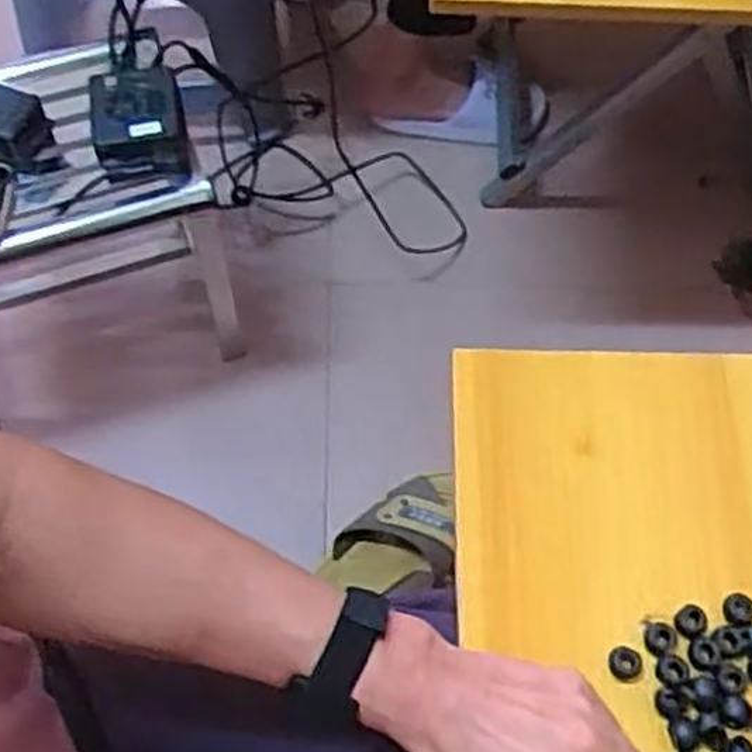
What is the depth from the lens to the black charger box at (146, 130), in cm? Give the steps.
Edge pixels: (139, 68), (139, 180)
Physical span across the view ≈ 9.8 cm
Span in pixels = 180 − 68 = 112 px
Focal length ≈ 990 px
Distance = focal length × physical span / span in pixels = 990 × 9.8 / 112 = 86.6 cm
